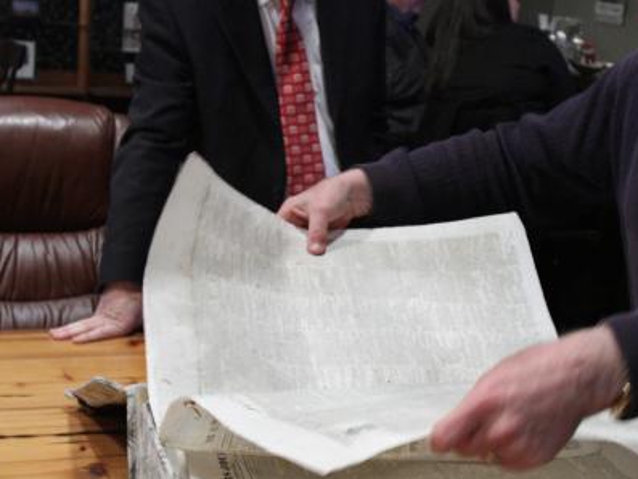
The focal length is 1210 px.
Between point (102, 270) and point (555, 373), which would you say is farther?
point (102, 270)

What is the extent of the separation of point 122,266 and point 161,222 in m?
0.60

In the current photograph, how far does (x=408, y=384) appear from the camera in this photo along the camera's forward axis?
3.46ft

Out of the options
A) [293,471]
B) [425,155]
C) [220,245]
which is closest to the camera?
[293,471]

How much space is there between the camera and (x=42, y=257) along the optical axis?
9.15ft

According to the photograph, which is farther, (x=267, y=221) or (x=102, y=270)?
(x=102, y=270)

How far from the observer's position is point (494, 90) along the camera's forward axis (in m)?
4.13

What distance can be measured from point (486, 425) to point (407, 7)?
4.24 meters

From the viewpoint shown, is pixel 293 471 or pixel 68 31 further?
pixel 68 31

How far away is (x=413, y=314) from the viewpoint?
1.13m

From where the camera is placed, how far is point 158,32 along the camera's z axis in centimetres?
211

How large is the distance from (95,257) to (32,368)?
4.49 feet

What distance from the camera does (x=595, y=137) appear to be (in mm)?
1429

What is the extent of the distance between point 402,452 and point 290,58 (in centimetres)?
136

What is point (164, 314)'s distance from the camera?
3.37ft

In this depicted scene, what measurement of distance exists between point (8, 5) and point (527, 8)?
11.1ft

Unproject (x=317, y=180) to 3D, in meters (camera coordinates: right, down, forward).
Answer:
(0.00, -0.11, 2.21)

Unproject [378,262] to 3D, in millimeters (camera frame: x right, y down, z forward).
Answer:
(59, 23, 1185)

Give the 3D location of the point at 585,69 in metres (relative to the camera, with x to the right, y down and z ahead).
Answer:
(1.36, -0.86, 6.09)

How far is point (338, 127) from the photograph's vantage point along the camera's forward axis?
2280 millimetres

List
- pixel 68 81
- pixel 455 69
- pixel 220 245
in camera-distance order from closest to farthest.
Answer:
pixel 220 245
pixel 455 69
pixel 68 81

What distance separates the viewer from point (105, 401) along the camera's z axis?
1317 mm

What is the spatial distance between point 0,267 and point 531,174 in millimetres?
1609
